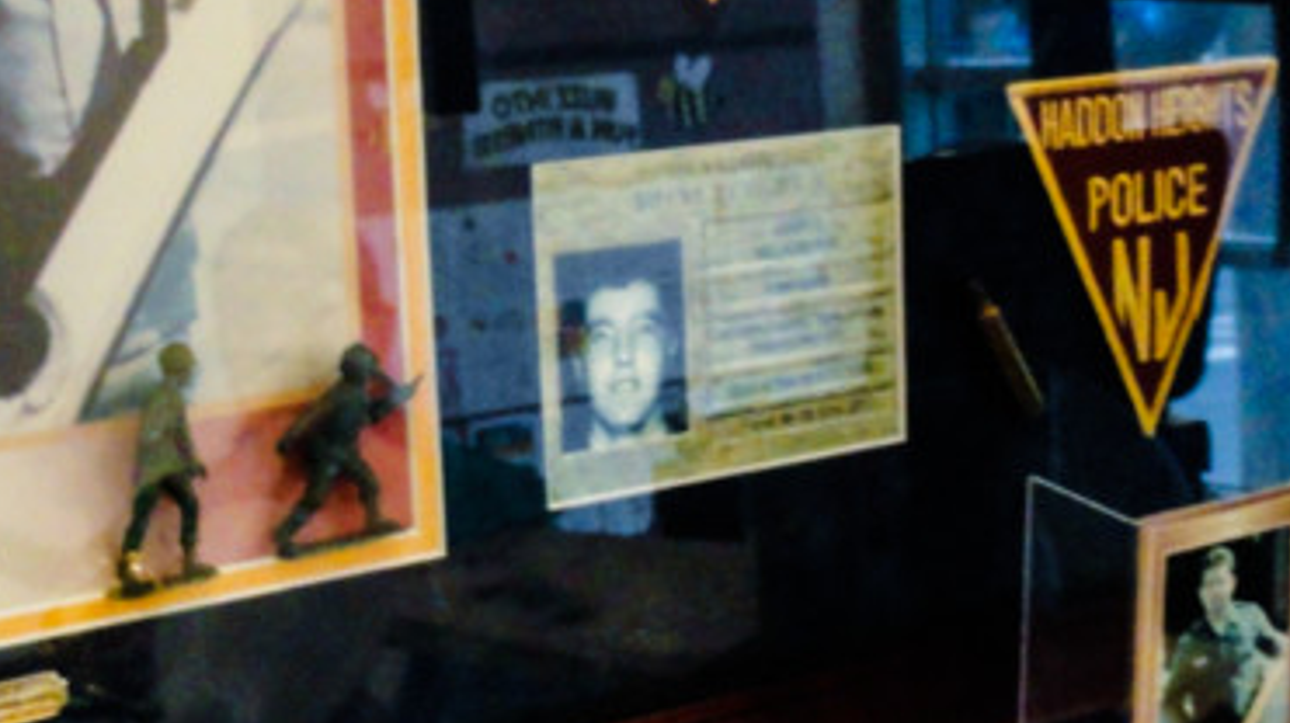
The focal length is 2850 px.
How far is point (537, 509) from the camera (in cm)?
68.8
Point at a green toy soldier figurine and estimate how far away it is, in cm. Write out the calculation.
Location: (168, 474)
Edge pixels: (151, 589), (175, 345)
Size in the image = √((175 - 151)² + (589 - 345)²) = 245 px
Physical size ≈ 5.4 cm
Depth = focal length × physical size / size in the image = 2850 × 5.4 / 245 = 62.8 cm
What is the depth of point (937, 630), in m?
0.75
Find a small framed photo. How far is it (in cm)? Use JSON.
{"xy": [1218, 634], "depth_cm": 76.0}
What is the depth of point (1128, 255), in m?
0.77
